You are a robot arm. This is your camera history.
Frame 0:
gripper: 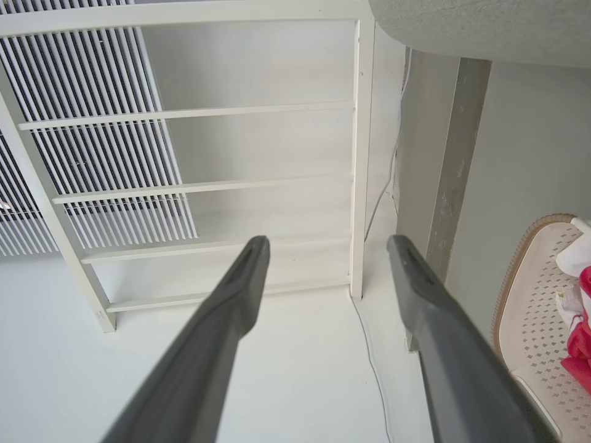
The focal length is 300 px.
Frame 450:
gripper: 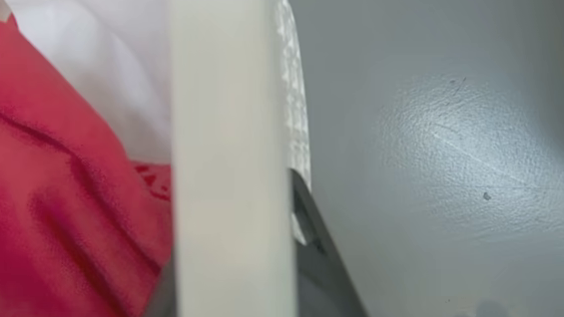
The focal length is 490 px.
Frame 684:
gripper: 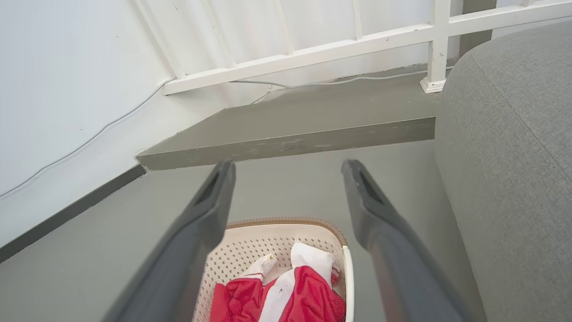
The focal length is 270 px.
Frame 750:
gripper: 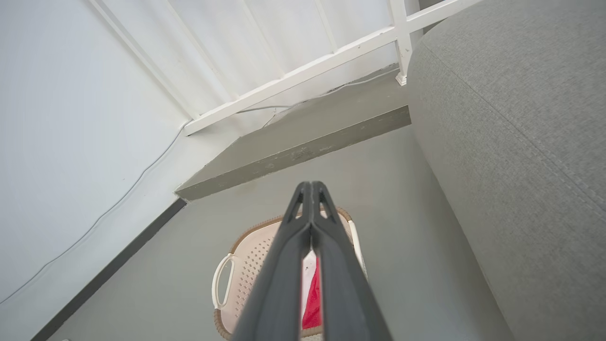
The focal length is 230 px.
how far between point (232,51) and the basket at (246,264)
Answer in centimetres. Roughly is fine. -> 83
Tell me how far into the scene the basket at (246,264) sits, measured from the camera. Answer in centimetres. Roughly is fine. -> 51
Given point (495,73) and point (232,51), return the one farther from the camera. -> point (232,51)
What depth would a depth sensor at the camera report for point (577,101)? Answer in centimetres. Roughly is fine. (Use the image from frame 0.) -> 41
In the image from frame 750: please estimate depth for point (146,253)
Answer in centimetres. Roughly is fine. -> 89
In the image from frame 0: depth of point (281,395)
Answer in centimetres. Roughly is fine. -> 98
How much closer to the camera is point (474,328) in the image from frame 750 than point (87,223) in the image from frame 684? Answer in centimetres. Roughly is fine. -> 53
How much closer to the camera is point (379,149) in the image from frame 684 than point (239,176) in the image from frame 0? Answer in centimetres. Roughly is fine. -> 33
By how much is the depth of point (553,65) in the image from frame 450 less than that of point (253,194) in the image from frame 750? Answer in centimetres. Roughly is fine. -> 53
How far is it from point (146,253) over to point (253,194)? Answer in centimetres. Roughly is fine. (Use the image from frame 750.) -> 49
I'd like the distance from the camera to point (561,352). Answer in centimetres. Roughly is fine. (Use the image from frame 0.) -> 43
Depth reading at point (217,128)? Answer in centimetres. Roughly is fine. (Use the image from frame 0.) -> 100
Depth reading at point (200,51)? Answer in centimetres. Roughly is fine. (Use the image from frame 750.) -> 75
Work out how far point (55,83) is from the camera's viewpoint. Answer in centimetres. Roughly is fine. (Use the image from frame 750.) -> 66
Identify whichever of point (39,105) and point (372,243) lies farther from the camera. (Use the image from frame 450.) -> point (372,243)
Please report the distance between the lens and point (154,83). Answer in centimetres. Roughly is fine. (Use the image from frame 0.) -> 75
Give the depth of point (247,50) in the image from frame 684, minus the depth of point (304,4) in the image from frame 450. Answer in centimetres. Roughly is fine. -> 66
